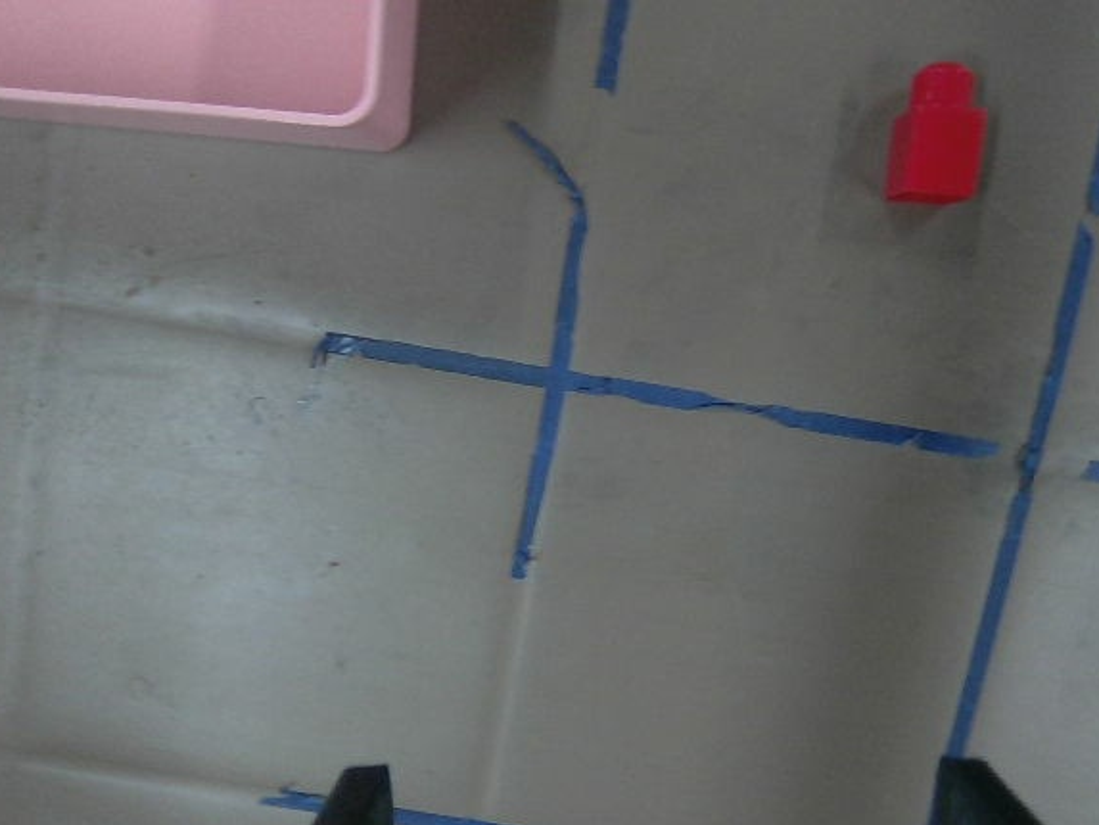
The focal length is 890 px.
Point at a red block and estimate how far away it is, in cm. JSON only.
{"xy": [940, 133], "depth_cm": 38.8}
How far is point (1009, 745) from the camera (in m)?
0.466
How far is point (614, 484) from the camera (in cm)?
44.4
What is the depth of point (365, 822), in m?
0.130
